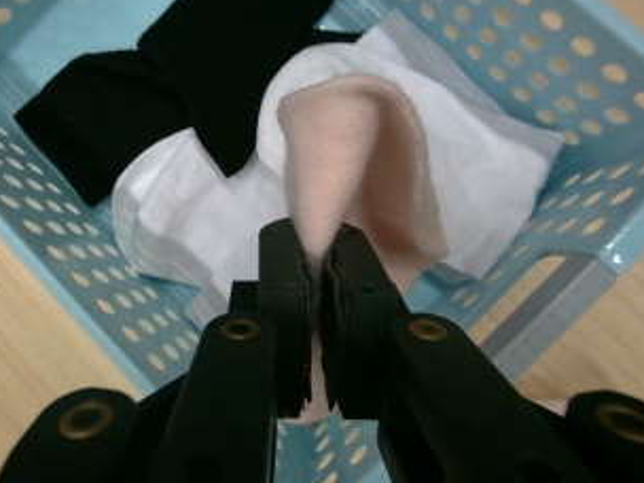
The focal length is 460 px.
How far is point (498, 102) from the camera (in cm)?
23.0
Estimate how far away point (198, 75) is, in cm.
23.5
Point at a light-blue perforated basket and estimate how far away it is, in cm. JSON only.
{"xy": [634, 166], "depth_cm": 17.4}
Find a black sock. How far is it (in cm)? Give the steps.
Position in the image: (181, 64)
Opposite edges: (167, 11), (278, 70)
Size in pixels = √((278 - 167)² + (70 - 11)²) = 126 px
Real size ≈ 6.8 cm
Distance from the camera = focal length · real size / size in pixels = 460 · 6.8 / 126 = 24.8 cm
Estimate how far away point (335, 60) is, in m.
0.22
